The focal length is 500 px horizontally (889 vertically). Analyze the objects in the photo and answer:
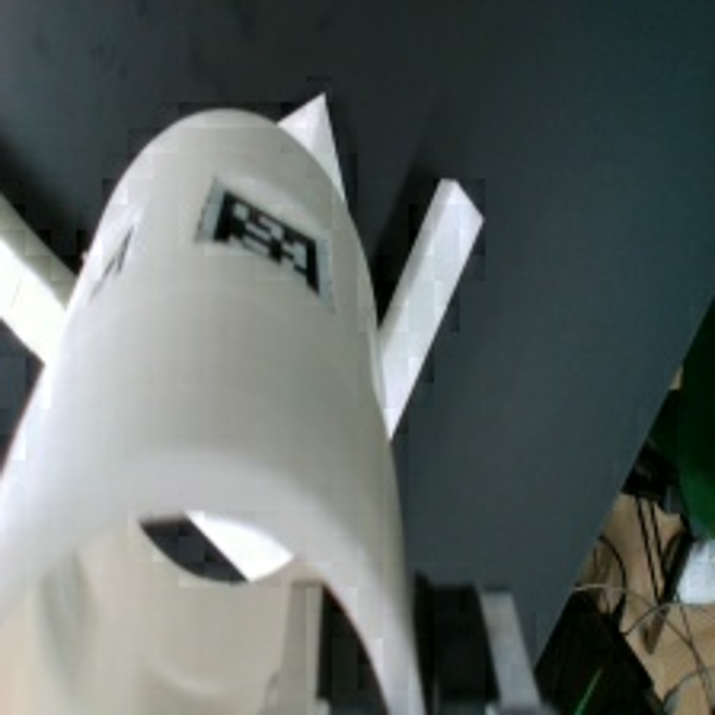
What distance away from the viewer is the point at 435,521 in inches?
12.95

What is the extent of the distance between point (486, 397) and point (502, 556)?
0.211ft

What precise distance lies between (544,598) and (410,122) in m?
0.202

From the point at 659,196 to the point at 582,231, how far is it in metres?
0.051

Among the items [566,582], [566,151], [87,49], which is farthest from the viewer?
[566,582]

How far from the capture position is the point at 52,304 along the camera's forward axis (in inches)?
10.11

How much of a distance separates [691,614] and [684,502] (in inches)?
24.66

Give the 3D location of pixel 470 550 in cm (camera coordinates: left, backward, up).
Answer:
(-7.2, -33.4, -7.4)

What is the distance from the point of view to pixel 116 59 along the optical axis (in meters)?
0.274

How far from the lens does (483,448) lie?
0.327 meters

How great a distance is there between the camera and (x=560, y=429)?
0.331 metres

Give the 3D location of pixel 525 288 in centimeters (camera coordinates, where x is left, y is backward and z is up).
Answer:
(-10.2, -31.7, 2.2)

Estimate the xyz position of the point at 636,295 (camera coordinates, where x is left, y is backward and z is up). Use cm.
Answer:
(-17.7, -32.6, 2.1)

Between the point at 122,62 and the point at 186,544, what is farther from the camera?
the point at 186,544

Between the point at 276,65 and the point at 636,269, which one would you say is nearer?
the point at 276,65

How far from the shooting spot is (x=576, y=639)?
1.207 m

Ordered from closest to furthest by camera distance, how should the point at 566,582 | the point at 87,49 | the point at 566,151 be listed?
the point at 87,49
the point at 566,151
the point at 566,582

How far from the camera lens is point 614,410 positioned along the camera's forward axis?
33.4cm

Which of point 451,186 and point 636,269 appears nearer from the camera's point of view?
point 451,186

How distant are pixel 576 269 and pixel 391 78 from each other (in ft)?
0.445

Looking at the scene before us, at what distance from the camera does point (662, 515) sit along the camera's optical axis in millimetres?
1210

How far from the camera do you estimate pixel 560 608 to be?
34.8 cm

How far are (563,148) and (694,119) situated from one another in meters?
0.086
